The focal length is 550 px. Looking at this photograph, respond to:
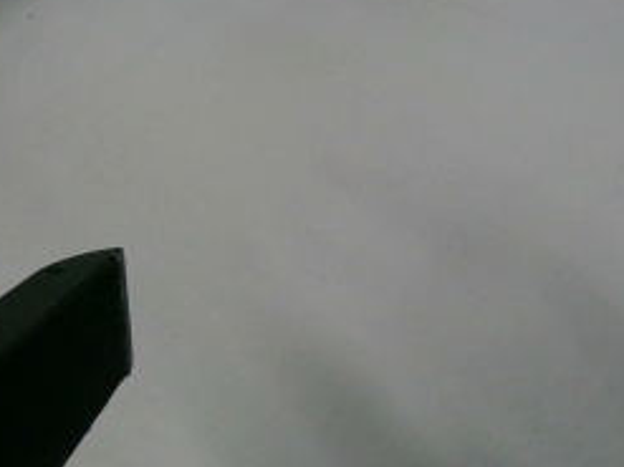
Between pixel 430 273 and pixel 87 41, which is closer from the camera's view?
pixel 430 273

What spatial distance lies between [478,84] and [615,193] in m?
0.072

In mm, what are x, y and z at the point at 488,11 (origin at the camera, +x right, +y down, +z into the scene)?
(80, -101, 243)

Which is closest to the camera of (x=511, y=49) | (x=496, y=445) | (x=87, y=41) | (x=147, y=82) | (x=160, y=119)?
(x=496, y=445)

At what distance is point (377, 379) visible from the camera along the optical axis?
159mm

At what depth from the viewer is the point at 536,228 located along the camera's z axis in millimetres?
172

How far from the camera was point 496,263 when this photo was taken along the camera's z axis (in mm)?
170

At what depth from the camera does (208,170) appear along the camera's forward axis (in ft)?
0.757

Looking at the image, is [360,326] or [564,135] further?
[564,135]

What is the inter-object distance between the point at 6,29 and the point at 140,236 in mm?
239

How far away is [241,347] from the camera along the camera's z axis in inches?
7.00

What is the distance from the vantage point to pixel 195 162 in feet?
0.774

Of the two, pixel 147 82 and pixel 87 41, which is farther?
pixel 87 41

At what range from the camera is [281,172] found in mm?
219

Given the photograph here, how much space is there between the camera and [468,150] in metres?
0.199

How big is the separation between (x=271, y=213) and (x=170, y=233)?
1.63 inches

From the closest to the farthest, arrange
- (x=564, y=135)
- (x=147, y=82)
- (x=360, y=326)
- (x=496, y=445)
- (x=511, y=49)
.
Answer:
(x=496, y=445), (x=360, y=326), (x=564, y=135), (x=511, y=49), (x=147, y=82)

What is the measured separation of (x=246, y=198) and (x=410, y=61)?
9.4cm

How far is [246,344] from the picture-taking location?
0.178m

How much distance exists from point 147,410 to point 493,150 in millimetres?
146

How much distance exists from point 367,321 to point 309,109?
106 mm

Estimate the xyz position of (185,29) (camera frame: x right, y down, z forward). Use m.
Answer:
(-0.069, -0.113, 0.303)

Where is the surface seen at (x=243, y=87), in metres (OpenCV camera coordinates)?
(-0.032, -0.069, 0.259)
